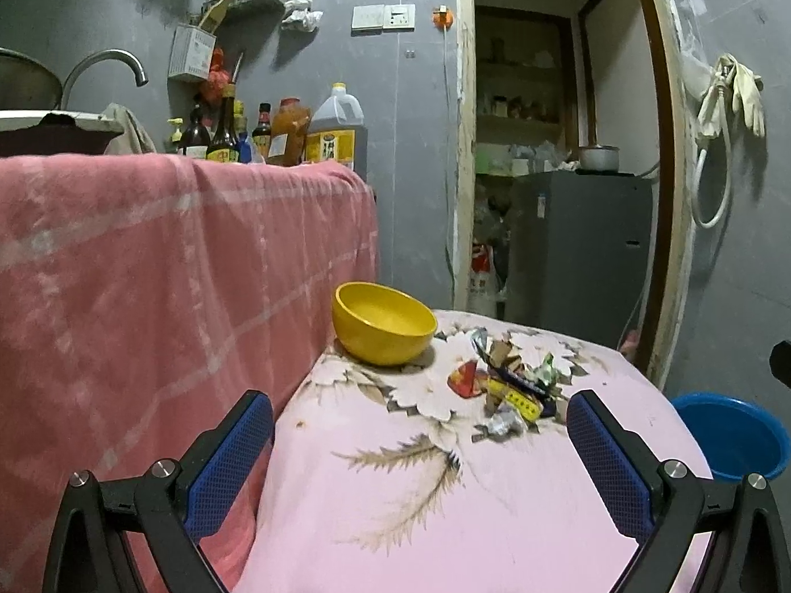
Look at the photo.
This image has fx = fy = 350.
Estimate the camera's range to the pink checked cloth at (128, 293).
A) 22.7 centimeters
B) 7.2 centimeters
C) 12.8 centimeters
C) 12.8 centimeters
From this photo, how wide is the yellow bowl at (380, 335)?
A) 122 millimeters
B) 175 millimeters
A) 122 millimeters
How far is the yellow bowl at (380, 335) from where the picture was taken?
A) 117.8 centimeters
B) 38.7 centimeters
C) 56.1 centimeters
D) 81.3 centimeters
B) 38.7 centimeters
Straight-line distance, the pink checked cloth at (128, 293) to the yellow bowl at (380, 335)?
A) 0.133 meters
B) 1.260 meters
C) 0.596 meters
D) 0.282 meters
D) 0.282 meters
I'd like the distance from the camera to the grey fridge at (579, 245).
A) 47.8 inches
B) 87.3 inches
A) 47.8 inches
